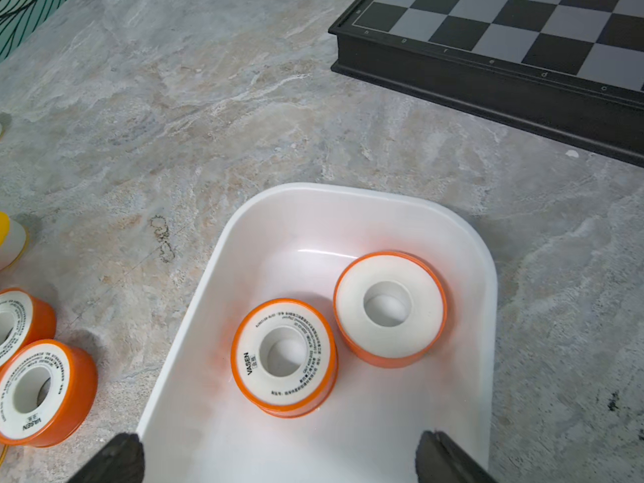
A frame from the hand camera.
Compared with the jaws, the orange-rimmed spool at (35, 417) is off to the left.
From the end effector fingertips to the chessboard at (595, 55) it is 36.2 cm.
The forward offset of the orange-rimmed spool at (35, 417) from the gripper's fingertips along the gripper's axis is 10.3 cm.
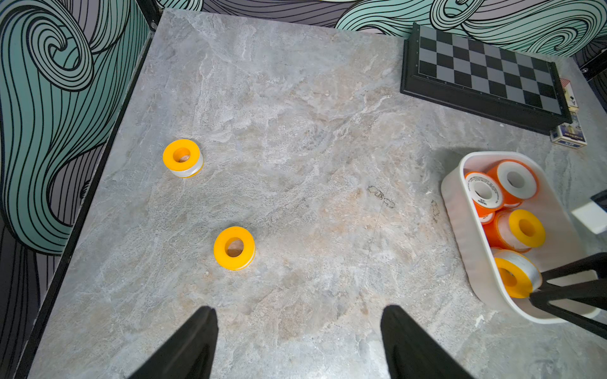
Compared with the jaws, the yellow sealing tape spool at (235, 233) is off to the left.
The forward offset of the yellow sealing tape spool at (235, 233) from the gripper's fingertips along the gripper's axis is 20.6 cm.
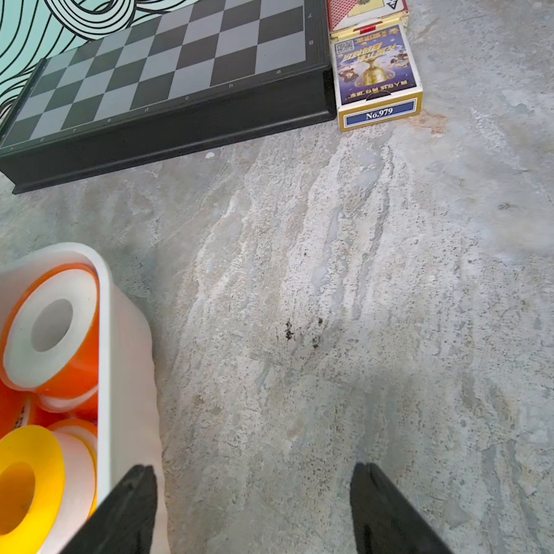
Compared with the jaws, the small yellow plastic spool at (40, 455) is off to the left.
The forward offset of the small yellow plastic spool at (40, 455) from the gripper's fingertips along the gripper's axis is 4.3 cm.
